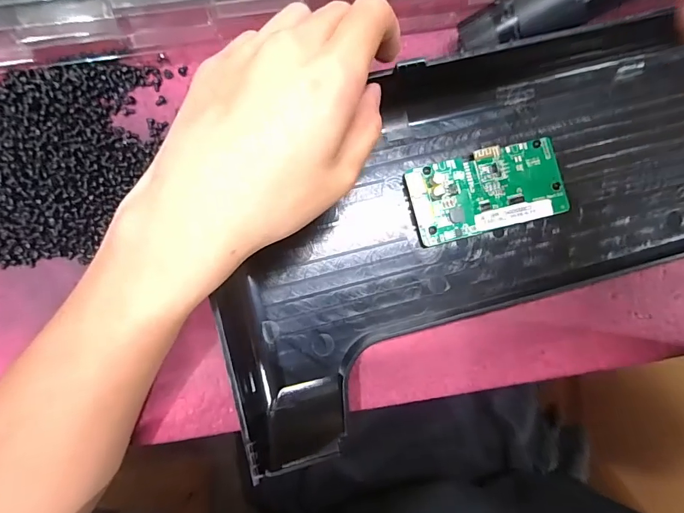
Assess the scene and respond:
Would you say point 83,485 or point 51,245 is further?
point 51,245

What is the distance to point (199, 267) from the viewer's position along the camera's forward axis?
16.1 centimetres

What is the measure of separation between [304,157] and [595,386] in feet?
2.434

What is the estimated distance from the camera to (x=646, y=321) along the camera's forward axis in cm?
26.6

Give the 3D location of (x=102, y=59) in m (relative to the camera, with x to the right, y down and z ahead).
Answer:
(-0.140, -0.115, 0.246)

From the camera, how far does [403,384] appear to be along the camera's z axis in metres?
0.252

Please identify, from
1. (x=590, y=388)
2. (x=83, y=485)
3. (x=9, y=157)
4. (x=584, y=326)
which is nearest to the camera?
(x=83, y=485)

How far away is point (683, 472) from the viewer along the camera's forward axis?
55.7 cm

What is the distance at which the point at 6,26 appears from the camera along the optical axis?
0.212 meters

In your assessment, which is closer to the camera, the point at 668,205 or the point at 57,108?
the point at 57,108

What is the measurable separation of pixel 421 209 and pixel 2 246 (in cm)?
23.8

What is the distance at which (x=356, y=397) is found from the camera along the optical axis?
9.76 inches

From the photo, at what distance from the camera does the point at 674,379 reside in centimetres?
57.2

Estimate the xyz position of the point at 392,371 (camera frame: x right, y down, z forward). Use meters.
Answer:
(0.030, 0.069, 0.252)

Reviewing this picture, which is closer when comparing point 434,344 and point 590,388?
point 434,344

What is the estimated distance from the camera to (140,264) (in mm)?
161

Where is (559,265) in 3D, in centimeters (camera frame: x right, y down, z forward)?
(13.5, 0.6, 26.2)

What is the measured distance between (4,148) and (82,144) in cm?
3.6

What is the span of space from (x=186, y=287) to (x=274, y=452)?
11.0cm

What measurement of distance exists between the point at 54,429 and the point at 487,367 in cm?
22.4

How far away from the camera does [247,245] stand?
0.170 m

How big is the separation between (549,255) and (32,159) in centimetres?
30.2

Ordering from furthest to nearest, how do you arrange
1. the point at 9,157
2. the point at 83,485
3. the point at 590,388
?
1. the point at 590,388
2. the point at 9,157
3. the point at 83,485
